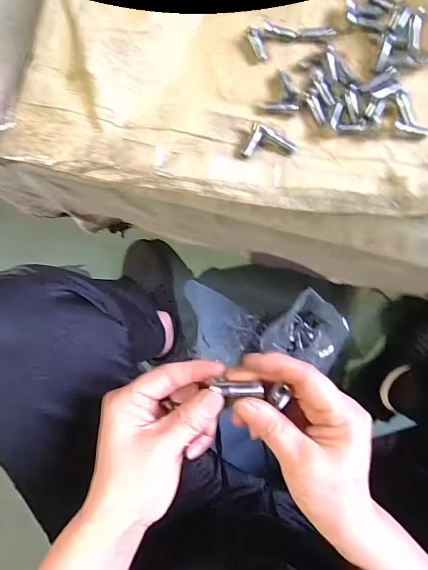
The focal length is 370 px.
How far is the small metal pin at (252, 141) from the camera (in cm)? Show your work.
Edge pixels: (260, 124), (244, 158)
True span ≈ 4.1 cm
Apparent span = √((260 − 244)² + (158 − 124)²) = 38 px
Distance = focal length × true span ÷ apparent span = 370 × 4.1 ÷ 38 = 39.9 cm
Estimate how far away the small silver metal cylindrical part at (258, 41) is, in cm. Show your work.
Edge pixels: (249, 26), (265, 61)
True span ≈ 4.2 cm
Apparent span = √((265 − 249)² + (61 − 26)²) = 38 px
Distance = focal length × true span ÷ apparent span = 370 × 4.2 ÷ 38 = 40.9 cm
